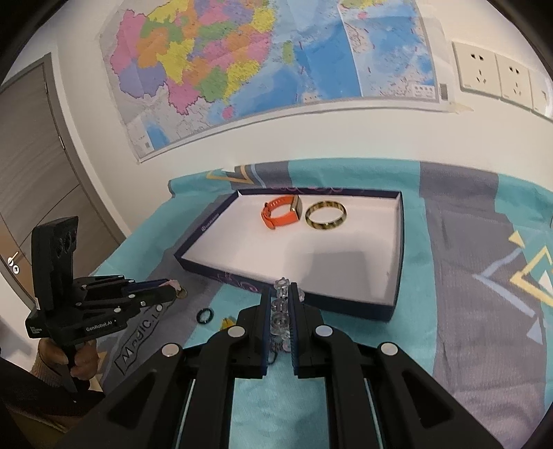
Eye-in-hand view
(1) Distance from the map at (242,62) to the spot at (427,196)?
Solution: 42.6 cm.
(2) Need depth of the spot at (121,214) from the camera.
Solution: 114.7 cm.
(3) For this image, is the spot at (455,191) less than 50 cm away from the camera? True or false?
Solution: True.
